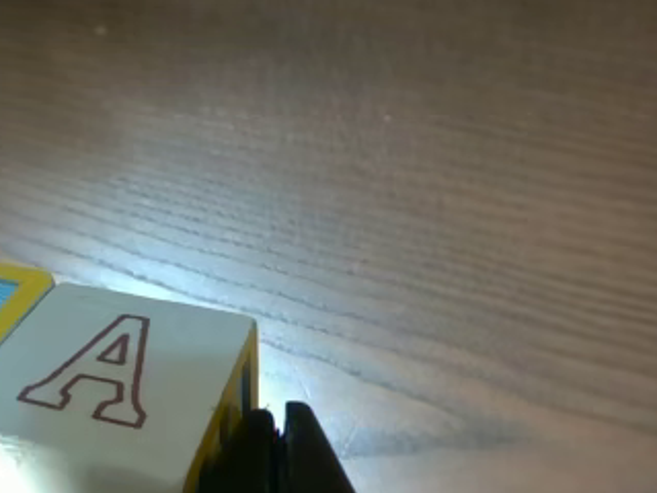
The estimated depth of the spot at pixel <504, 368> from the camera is 24.9 cm.
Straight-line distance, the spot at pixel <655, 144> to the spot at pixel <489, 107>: 5.6 cm.
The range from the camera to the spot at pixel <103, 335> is 9.5 cm.
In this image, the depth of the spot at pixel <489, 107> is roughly 23.2 cm.
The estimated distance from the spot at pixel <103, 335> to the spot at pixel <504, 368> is 18.3 cm.
